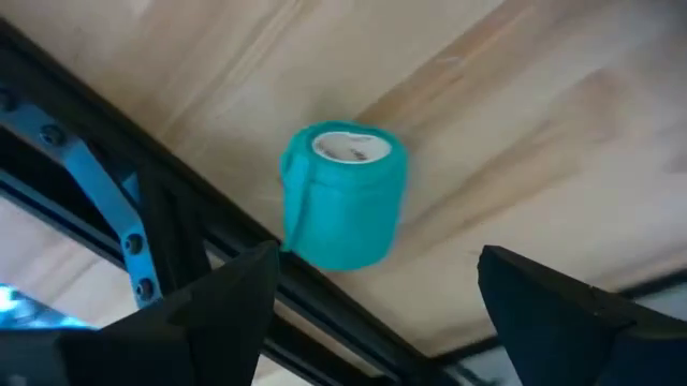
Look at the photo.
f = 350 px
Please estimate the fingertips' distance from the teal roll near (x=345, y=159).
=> approx. 5.2 centimetres
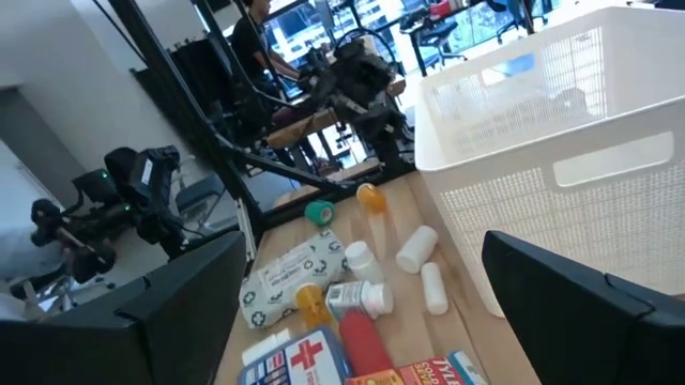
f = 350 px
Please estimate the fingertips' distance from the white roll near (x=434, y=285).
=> approx. 37.5 centimetres
